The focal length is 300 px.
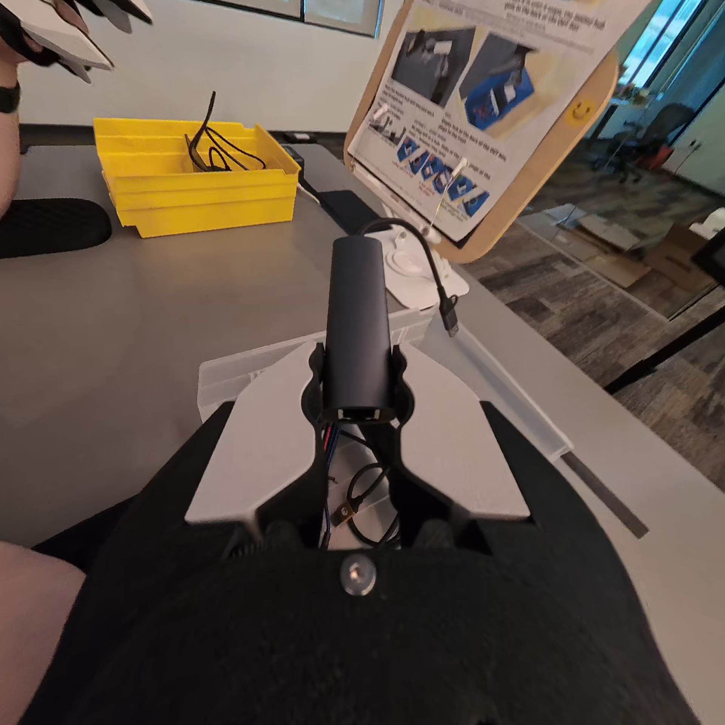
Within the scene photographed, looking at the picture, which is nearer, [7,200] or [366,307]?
[366,307]

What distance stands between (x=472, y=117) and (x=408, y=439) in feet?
1.46

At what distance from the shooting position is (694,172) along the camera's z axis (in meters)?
4.82

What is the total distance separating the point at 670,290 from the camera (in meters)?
2.42

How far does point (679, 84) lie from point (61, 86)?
7.37 m

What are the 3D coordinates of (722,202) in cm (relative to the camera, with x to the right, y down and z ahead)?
(538.3, -239.1, 454.8)

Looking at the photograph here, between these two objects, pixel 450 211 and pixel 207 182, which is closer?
pixel 450 211

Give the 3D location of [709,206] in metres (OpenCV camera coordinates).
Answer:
(4.910, -2.205, 4.306)

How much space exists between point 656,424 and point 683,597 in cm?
157.9

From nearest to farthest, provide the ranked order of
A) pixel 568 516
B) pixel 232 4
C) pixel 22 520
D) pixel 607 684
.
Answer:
pixel 607 684, pixel 568 516, pixel 22 520, pixel 232 4

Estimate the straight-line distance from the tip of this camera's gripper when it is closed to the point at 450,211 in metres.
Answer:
0.33

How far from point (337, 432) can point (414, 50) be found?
516 mm

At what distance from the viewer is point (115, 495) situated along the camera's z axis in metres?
0.28

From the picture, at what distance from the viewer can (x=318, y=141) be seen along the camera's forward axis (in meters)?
2.96

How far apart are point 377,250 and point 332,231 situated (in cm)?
51.2

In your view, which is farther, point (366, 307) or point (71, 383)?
point (71, 383)

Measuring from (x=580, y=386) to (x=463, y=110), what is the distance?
0.43 m

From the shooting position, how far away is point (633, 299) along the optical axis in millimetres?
2203

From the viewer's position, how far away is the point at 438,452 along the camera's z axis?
3.02 inches

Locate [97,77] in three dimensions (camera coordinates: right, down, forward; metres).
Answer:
(-1.725, -1.855, 1.981)

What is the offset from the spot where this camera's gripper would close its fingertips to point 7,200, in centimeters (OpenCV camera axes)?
(-45.1, -19.9, 24.3)

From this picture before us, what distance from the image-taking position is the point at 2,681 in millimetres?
192

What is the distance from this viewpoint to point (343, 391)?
0.386ft

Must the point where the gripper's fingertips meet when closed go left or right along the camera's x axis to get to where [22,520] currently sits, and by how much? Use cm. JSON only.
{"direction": "left", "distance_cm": 28.6}

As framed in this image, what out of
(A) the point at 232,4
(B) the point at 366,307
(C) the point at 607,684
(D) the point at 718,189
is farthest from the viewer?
(D) the point at 718,189

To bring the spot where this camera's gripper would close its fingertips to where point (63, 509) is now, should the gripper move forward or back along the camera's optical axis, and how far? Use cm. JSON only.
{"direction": "forward", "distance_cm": 12.1}

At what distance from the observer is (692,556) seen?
13.75 inches
